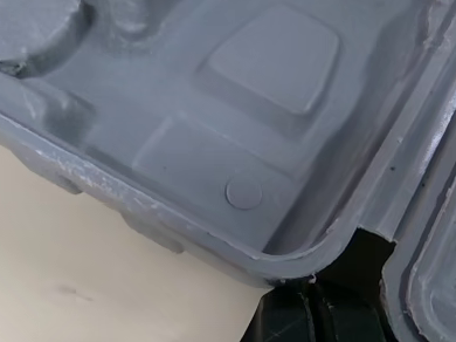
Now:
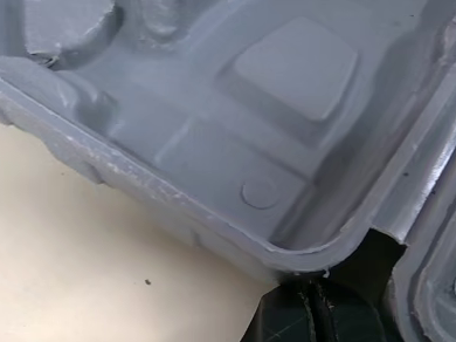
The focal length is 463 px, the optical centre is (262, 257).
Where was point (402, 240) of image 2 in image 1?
moved
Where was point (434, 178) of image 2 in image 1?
moved
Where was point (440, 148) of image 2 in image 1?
moved
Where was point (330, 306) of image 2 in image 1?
on the gripper
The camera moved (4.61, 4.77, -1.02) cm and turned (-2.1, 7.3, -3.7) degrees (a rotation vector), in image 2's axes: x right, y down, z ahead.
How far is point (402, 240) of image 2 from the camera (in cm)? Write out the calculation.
Match in image 1: it moved, so can't triangulate
Estimated depth ≈ 8.6 cm
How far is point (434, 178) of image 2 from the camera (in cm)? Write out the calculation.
Match in image 1: it moved, so can't triangulate
Estimated depth ≈ 9.3 cm
